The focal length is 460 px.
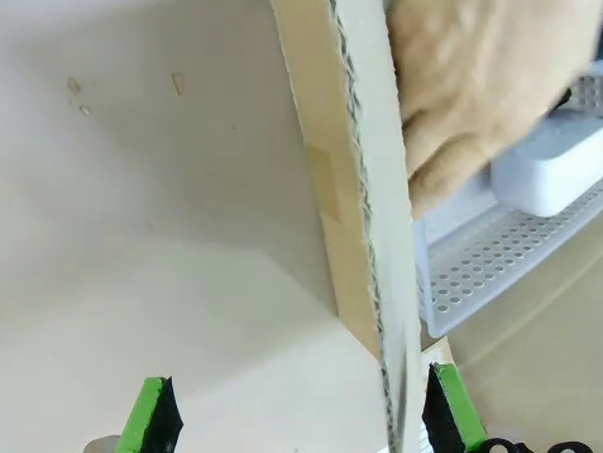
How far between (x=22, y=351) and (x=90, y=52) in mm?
183

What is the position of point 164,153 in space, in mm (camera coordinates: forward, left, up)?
(250, 77, 42)

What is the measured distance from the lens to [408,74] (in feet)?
0.58

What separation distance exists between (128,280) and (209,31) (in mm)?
154

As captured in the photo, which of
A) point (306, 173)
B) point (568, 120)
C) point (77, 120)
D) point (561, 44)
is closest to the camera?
point (561, 44)

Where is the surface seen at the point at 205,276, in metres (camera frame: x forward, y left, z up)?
(0.287, 0.061, -0.032)

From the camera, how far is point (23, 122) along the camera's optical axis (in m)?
0.21

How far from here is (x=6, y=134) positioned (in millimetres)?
203

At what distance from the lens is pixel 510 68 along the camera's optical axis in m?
0.17

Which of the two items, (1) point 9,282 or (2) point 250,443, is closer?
(1) point 9,282

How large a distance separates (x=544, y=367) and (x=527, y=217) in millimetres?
158

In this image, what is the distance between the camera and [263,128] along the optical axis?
27.4 cm

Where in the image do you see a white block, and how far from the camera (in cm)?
(553, 175), 30.6 cm

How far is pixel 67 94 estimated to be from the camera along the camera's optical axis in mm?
213

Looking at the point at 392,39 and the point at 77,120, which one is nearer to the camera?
the point at 392,39

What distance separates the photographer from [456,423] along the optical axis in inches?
4.12

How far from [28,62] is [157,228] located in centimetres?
12.1

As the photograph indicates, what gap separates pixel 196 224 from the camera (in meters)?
0.27
